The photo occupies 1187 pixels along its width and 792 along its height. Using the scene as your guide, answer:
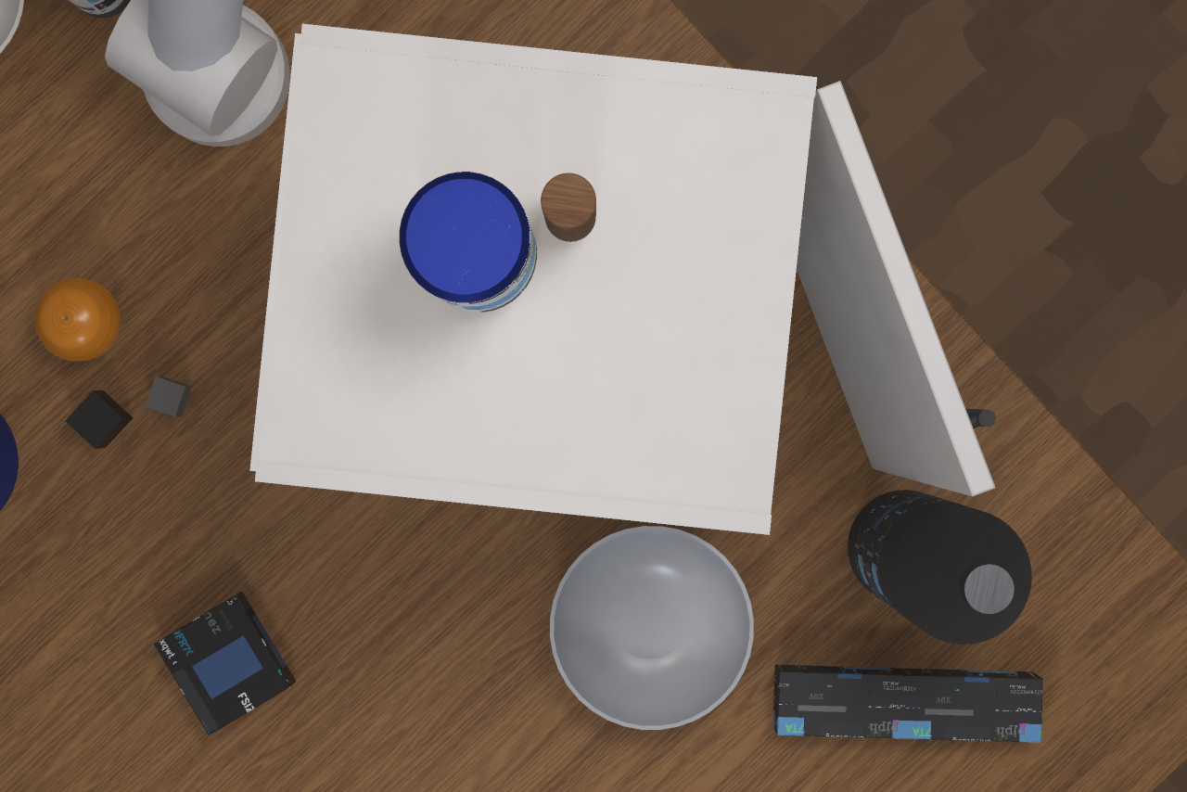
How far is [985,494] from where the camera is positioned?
1.459m

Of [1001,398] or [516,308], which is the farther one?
[1001,398]

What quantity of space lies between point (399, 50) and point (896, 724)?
2.158 ft

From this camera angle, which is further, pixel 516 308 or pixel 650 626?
pixel 650 626

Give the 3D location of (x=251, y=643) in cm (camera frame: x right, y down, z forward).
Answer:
(-25.8, 18.6, 143.1)

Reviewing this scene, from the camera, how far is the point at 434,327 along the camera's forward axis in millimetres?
1072

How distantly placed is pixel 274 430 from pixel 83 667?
18.88 inches

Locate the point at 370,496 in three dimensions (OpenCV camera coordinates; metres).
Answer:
(-0.171, 0.077, 1.458)

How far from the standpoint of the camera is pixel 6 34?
1.434 m

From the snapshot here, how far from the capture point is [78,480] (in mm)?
1458

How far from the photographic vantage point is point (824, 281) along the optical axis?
1.330 m

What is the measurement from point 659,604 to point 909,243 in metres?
0.918

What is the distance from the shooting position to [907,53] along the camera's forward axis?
7.359 ft

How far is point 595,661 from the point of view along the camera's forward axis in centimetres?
144.6

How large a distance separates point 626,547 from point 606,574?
0.028m

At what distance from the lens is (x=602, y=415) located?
1072 millimetres

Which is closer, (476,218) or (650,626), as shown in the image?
(476,218)
